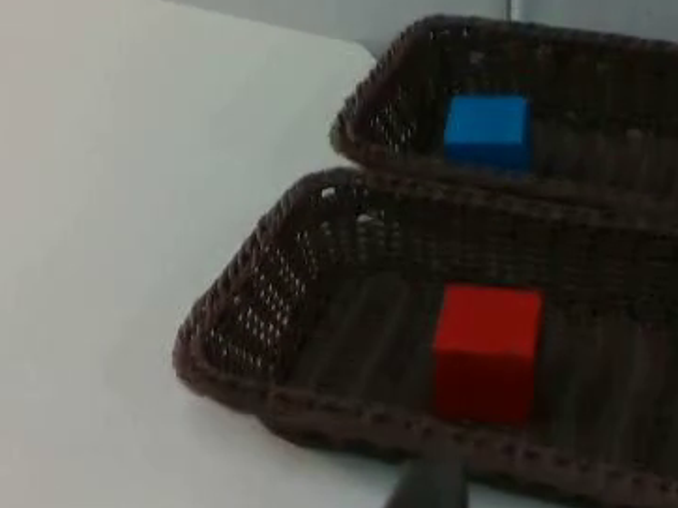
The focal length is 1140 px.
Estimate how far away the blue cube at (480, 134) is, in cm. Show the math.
Actual size ≈ 5.3 cm
Edge pixels: (444, 134), (529, 134)
Size in pixels = 529 - 444 = 85 px
Depth = focal length * actual size / size in pixels = 1140 * 5.3 / 85 = 71.1 cm
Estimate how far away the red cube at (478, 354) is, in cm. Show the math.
Actual size ≈ 5.0 cm
Edge pixels: (433, 350), (533, 359)
Size in pixels = sqrt((533 - 433)^2 + (359 - 350)^2) = 100 px
Depth = focal length * actual size / size in pixels = 1140 * 5.0 / 100 = 57.0 cm
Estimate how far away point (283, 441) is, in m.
0.596
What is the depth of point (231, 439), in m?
0.598
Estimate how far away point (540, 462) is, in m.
0.503
